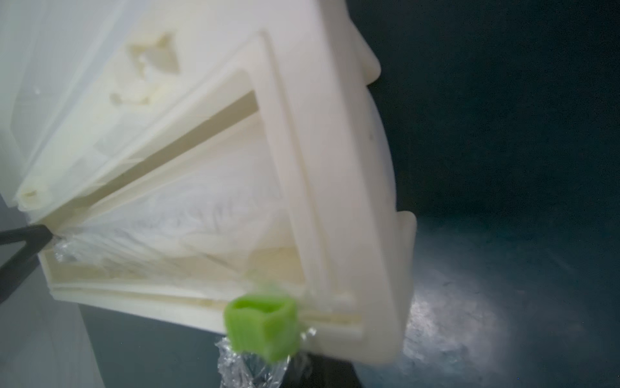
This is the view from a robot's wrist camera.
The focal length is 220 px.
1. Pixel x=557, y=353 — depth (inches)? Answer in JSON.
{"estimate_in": 3.8}
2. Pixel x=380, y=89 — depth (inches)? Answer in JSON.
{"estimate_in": 4.4}
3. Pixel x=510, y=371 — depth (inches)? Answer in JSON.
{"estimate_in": 4.2}
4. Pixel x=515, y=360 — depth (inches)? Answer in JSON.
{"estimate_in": 4.1}
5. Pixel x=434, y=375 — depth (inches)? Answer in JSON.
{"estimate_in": 4.9}
